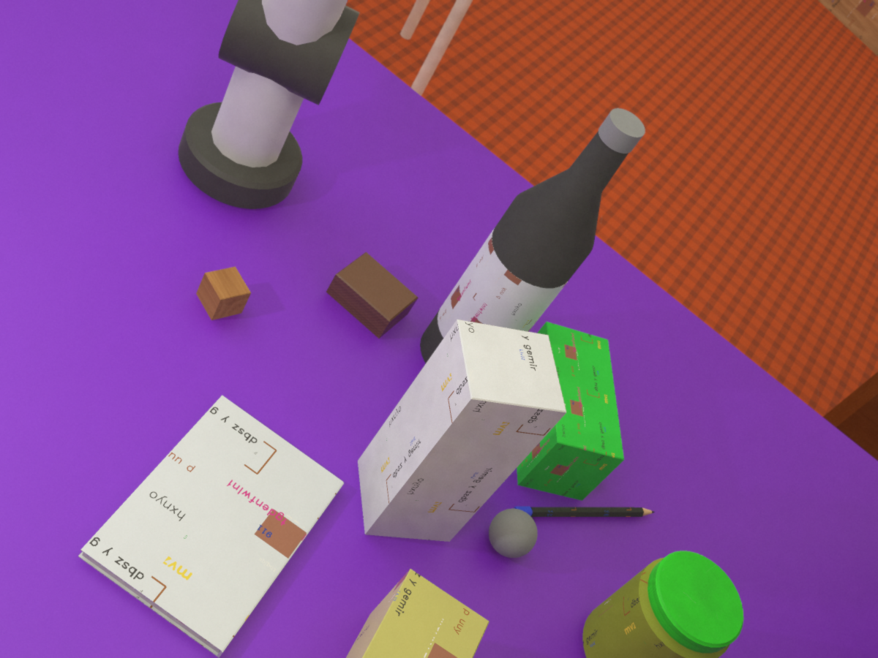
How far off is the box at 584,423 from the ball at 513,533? 0.12 m.
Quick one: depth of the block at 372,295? 0.99 m.
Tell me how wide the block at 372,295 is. 0.07 m.
